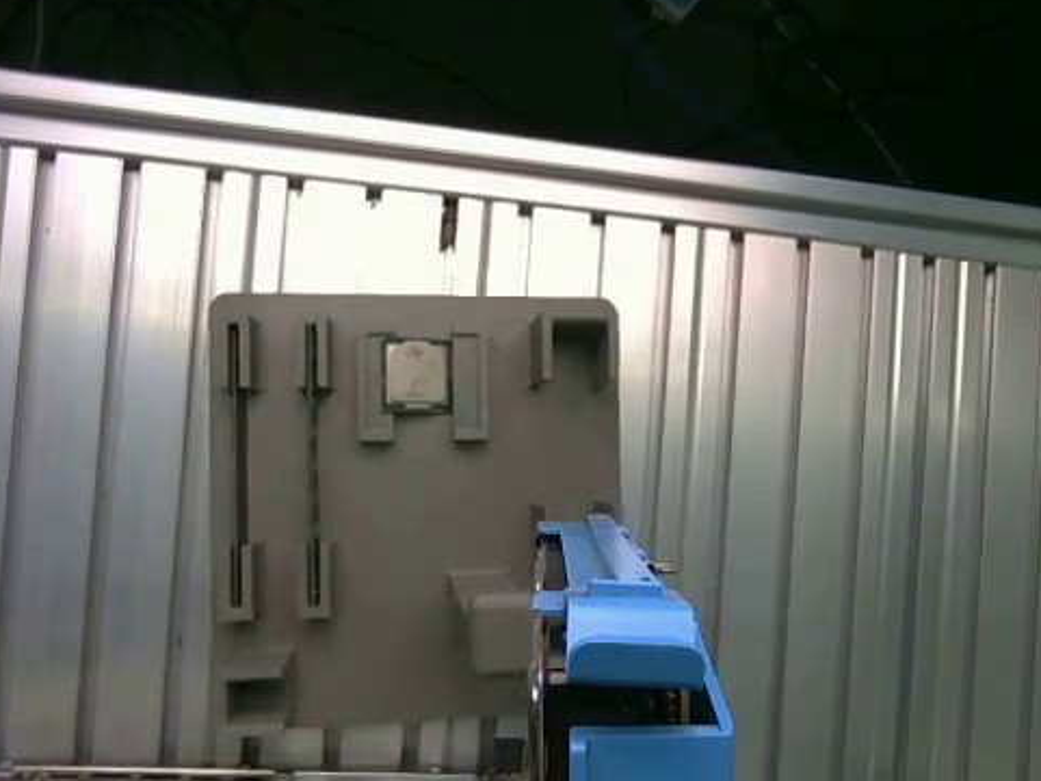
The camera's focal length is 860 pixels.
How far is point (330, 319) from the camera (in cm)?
42.9
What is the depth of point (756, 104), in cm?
137.0
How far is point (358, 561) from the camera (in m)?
0.43
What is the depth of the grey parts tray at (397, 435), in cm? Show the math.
Physical size ≈ 21.6 cm
Opposite edges: (413, 298), (416, 720)
Size in pixels = sqrt((416 - 413)^2 + (720 - 298)^2) = 422 px
Distance from the camera = focal length * physical size / size in pixels = 860 * 21.6 / 422 = 44.0 cm
